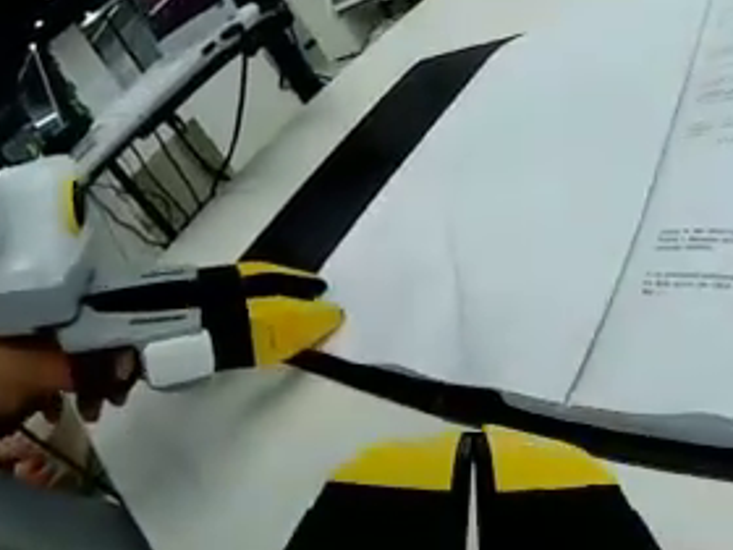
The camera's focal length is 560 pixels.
Of the spot at (650, 498) and the spot at (702, 161), nearest the camera position is the spot at (650, 498).
Along the camera's viewing axis, the spot at (48, 176) is 211 mm out.
Measured from the camera, the spot at (370, 276) is 281 mm away.
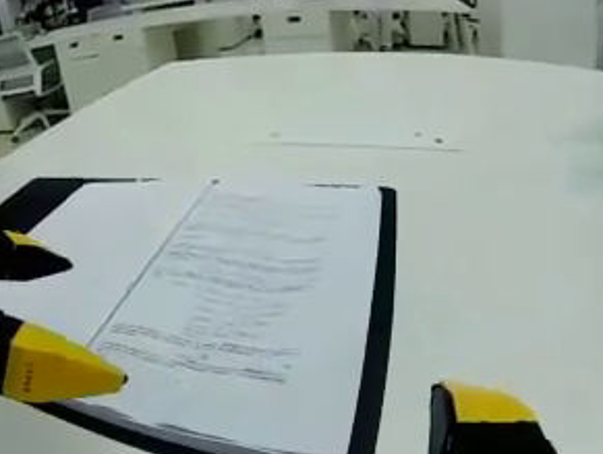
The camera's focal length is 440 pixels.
Of the spot at (162, 394) and the spot at (181, 40), nearest the camera position is the spot at (162, 394).
Along the camera's viewing axis, the spot at (328, 177) is 486 mm out.
Measured from the camera, the spot at (467, 197) is 435 mm away.
